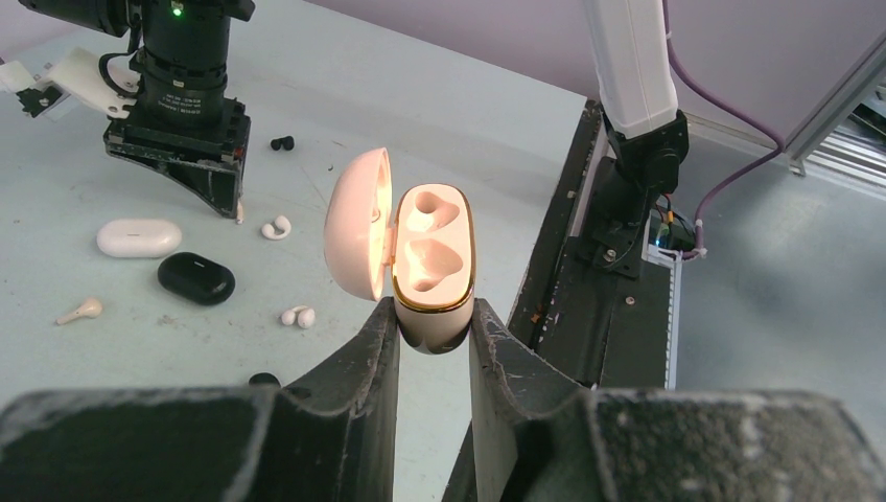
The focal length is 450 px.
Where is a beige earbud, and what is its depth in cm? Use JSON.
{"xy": [90, 309], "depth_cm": 36.2}
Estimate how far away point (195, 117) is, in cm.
35.8
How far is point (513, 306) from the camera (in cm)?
44.2
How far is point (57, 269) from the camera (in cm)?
38.9
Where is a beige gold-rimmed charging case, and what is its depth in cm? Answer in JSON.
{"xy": [422, 246], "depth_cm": 12.7}
